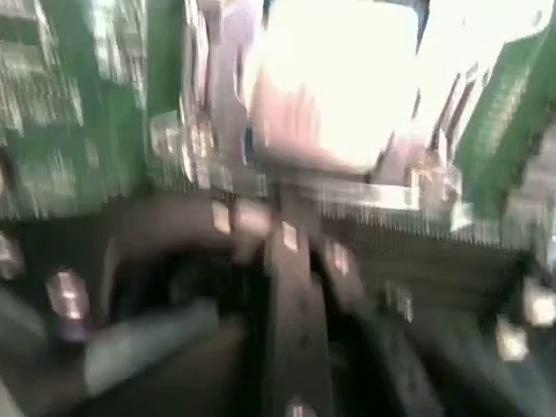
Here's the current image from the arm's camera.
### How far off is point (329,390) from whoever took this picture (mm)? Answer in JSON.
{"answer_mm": 71}

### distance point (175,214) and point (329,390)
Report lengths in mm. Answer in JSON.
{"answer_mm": 52}

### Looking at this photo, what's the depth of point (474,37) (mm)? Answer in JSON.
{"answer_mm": 124}

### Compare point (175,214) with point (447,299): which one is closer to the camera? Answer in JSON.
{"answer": "point (175,214)"}

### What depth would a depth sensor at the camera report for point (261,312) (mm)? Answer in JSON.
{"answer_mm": 86}

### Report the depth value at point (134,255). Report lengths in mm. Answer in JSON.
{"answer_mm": 87}

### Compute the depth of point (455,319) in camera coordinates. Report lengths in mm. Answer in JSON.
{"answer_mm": 186}

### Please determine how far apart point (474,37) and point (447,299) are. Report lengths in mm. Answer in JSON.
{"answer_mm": 100}

